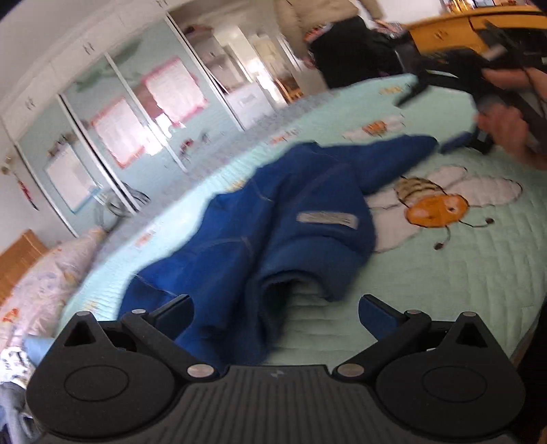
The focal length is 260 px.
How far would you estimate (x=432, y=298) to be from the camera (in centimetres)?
15.3

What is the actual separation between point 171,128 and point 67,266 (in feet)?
5.51

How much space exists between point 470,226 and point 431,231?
0.04 meters

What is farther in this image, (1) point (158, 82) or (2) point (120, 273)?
(1) point (158, 82)

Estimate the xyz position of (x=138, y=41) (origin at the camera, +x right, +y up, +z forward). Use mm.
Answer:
(-1342, 1893, 1654)

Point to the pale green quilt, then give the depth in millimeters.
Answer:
(444, 290), 151 millimeters

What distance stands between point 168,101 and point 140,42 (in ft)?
2.48

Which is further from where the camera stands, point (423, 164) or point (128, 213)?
point (128, 213)

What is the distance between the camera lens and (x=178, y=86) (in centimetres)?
200.2

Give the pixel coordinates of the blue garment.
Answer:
[273, 232]

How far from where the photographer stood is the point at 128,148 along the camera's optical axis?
2.04 metres

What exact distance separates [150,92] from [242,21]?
69.17 inches

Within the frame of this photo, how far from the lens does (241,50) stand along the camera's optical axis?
2645mm

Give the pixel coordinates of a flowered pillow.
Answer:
(47, 282)

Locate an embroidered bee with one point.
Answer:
(437, 204)

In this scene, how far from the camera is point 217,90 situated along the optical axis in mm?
2147

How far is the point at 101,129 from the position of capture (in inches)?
73.50

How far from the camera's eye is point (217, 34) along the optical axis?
244.0 cm

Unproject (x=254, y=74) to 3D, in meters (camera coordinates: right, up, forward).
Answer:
(-0.282, 2.092, 2.823)

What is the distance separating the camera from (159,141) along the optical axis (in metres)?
2.14

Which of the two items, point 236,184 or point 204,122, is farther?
point 204,122
